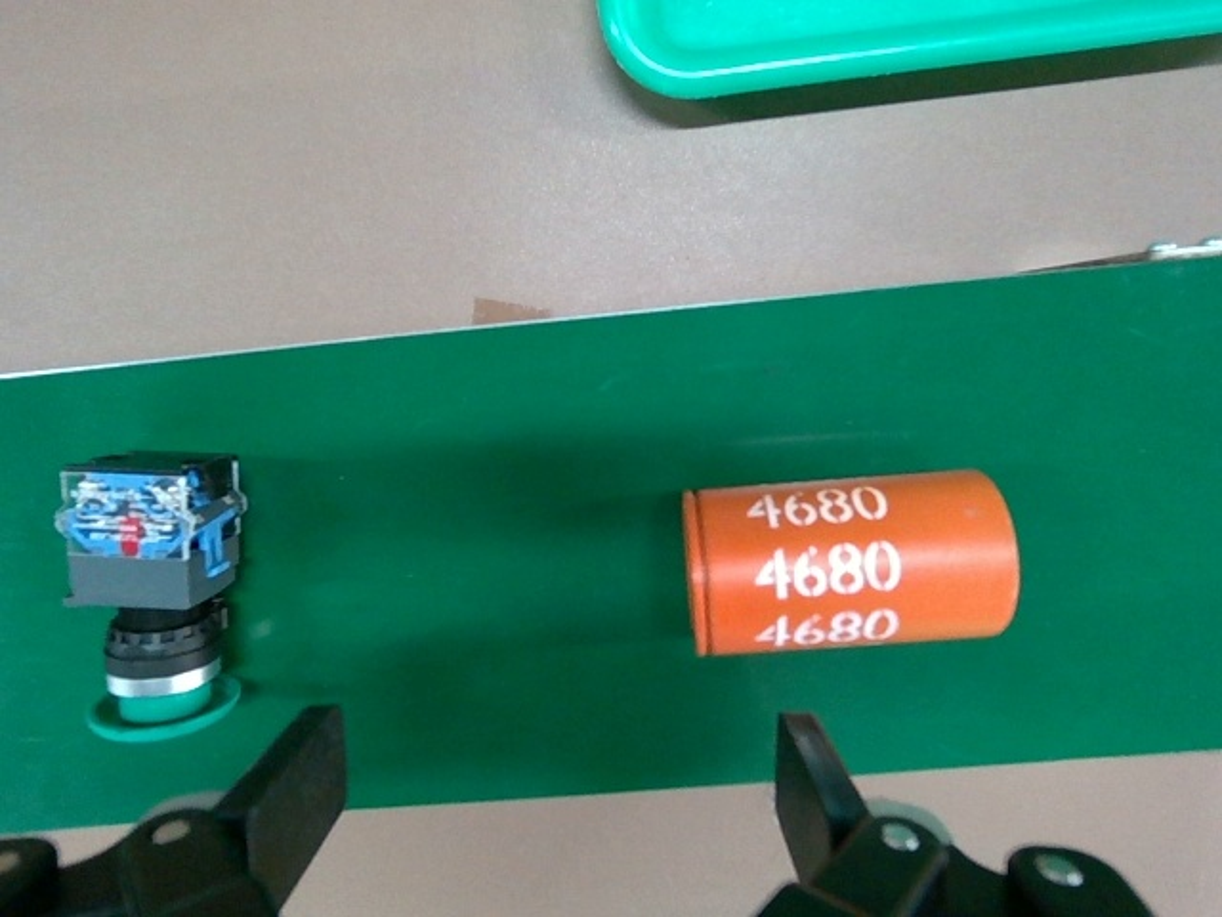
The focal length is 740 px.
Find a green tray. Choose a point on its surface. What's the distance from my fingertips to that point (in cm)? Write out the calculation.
Where the fingertips would meet: at (567, 730), depth ≈ 16.4 cm
Green tray: at (461, 577), depth ≈ 22.2 cm
Forward = object depth − fingertip depth = 22.2 − 16.4 = 5.8 cm
Right of the fingertips ≈ -3.6 cm
Down from the fingertips ≈ -2.5 cm
Straight-line distance = √(forward² + right² + down²) = √(5.8² + (-3.6)² + (-2.5)²) = 7.3 cm
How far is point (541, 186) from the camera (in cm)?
27.0
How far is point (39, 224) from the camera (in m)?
0.278
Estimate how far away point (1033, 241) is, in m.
0.268
